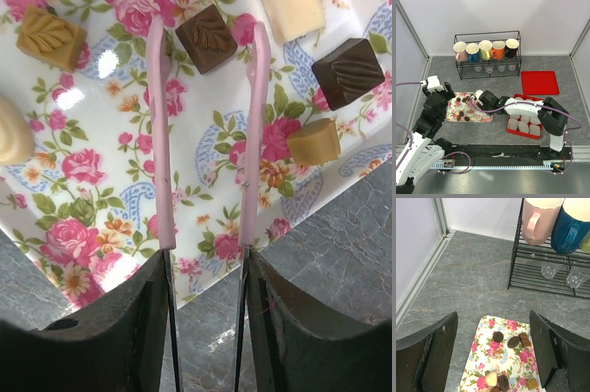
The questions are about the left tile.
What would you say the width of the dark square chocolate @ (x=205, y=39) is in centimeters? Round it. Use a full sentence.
In reality, the dark square chocolate @ (x=205, y=39) is 2 centimeters wide.
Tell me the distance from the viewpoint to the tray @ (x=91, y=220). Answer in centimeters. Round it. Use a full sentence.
In this image, the depth of the tray @ (x=91, y=220) is roughly 18 centimeters.
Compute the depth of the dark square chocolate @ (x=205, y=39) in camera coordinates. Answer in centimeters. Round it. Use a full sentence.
The camera sees the dark square chocolate @ (x=205, y=39) at a depth of 15 centimeters.
